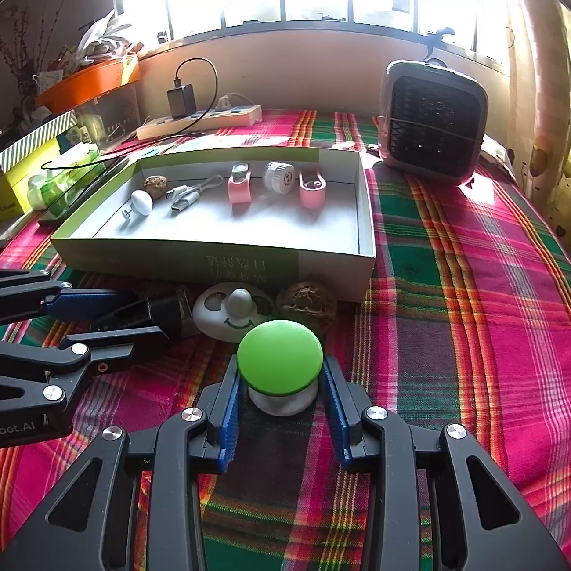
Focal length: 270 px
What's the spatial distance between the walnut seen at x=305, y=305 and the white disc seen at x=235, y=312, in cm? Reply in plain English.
From the walnut seen at x=305, y=305 to the white disc seen at x=235, y=312 it is 3.3 centimetres.
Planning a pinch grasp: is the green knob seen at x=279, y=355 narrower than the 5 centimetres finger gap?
Yes
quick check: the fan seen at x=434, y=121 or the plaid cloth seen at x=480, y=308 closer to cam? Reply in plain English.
Weighing the fan seen at x=434, y=121 against the plaid cloth seen at x=480, y=308 for camera distance, the nearer is the plaid cloth.
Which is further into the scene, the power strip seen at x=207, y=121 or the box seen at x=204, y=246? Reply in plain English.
Of the power strip seen at x=207, y=121 and the box seen at x=204, y=246, the camera is farther from the power strip.
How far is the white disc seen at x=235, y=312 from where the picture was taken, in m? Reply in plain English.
The white disc seen at x=235, y=312 lies at roughly 0.126 metres from the camera.
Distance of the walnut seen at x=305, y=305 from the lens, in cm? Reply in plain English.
The distance from the camera to the walnut seen at x=305, y=305 is 12.3 centimetres.
